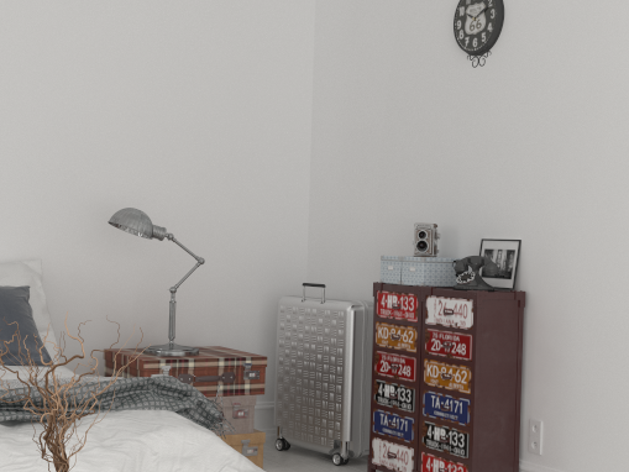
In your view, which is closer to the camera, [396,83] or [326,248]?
[396,83]

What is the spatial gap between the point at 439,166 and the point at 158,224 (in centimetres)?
153

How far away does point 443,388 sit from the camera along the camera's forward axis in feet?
16.2

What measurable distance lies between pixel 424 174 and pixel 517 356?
1100mm

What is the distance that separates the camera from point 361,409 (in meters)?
5.48

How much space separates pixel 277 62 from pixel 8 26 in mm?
1524

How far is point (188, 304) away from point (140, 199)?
0.63 m

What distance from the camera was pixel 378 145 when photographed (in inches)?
224

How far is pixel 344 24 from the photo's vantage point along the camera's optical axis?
19.7 ft

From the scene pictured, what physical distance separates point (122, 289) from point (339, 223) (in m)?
1.22

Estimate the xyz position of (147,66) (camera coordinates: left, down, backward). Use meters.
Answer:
(0.88, -0.89, -5.72)

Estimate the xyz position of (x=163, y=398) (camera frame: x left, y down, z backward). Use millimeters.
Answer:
(513, 552, -3705)

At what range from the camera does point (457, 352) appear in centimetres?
466

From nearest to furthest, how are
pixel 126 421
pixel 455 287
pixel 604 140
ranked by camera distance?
pixel 126 421, pixel 604 140, pixel 455 287

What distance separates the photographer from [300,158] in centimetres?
623

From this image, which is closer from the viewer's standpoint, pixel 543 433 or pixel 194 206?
pixel 543 433

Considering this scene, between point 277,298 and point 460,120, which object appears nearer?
point 460,120

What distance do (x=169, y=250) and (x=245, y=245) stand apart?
1.49 ft

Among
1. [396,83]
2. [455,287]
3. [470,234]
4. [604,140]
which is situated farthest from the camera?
[396,83]

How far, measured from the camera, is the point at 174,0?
5801 millimetres

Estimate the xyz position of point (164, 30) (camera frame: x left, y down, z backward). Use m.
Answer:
(0.79, -1.09, -5.78)

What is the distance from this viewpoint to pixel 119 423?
3.42 m

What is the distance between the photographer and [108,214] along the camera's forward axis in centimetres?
562
